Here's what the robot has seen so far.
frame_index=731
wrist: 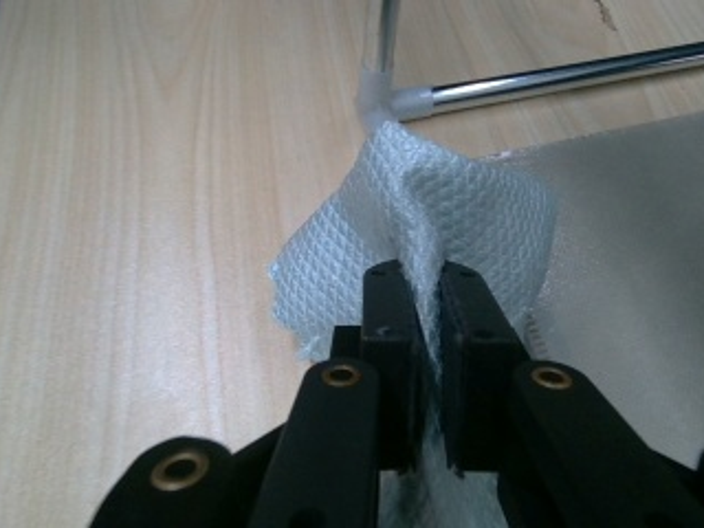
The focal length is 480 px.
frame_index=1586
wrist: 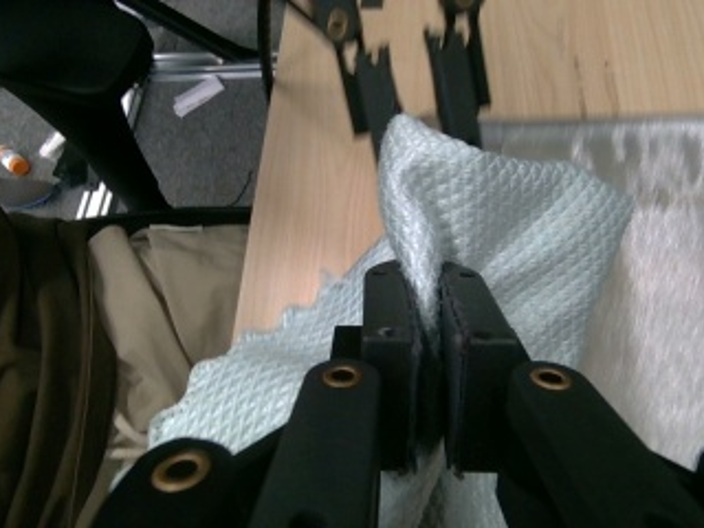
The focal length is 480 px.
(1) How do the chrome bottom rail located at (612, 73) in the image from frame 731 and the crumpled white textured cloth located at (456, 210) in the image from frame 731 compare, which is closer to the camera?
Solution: It looks like the crumpled white textured cloth is nearer.
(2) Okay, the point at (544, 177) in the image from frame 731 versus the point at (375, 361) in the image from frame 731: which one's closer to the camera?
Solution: That's the point at (375, 361) in the image from frame 731.
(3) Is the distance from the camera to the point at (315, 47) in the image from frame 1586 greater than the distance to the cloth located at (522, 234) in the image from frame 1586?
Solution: Yes
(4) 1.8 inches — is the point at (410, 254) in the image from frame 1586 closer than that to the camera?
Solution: No
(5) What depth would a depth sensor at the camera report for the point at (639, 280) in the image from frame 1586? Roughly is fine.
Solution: Looks like 12 inches.
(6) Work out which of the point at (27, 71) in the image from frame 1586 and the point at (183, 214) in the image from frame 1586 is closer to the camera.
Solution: I'd say the point at (27, 71) in the image from frame 1586.
